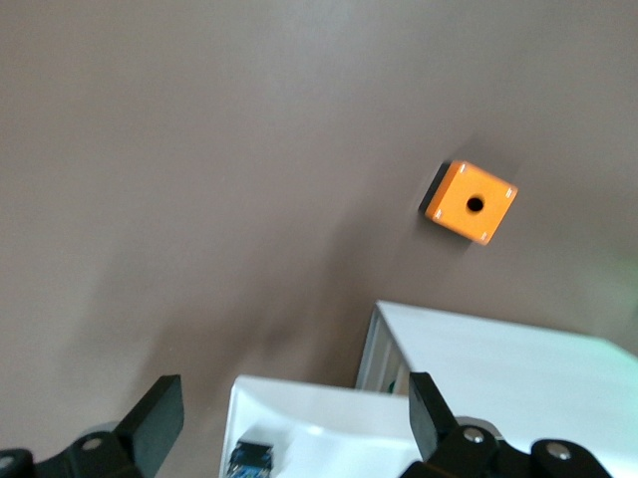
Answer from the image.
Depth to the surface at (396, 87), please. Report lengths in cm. It's about 47.2 centimeters away.
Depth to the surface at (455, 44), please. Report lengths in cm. It's about 46.3 centimeters away.
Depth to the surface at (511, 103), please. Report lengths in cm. It's about 48.3 centimeters away.
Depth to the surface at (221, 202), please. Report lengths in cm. It's about 49.9 centimeters away.
